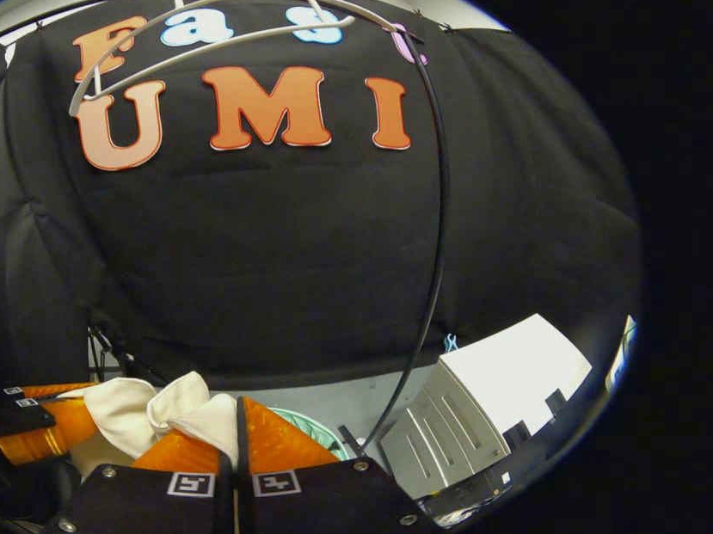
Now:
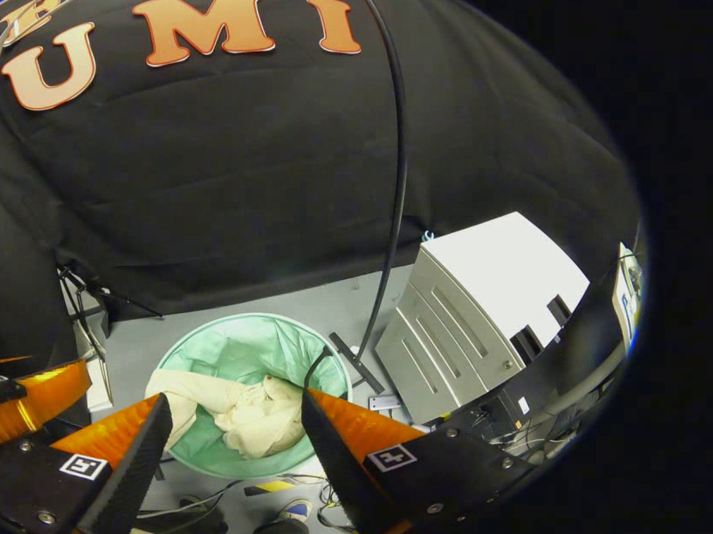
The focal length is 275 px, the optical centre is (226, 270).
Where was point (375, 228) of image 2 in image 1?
[401, 331]
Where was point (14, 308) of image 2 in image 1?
[35, 351]
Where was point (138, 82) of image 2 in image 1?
[199, 163]
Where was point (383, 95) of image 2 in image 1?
[423, 198]
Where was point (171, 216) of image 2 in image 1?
[209, 301]
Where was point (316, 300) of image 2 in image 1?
[333, 395]
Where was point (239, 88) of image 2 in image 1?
[293, 186]
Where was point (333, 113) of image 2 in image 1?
[375, 217]
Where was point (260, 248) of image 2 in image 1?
[287, 341]
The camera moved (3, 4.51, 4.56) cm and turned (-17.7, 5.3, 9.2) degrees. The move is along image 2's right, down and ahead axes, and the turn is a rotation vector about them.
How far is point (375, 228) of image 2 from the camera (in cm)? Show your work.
In image 1: (401, 331)
Lens distortion: too large to triangulate
Depth by eye ≈ 90.6 cm
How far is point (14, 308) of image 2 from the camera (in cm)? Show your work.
In image 1: (35, 351)
Lens distortion: too large to triangulate
Depth by eye ≈ 75.7 cm
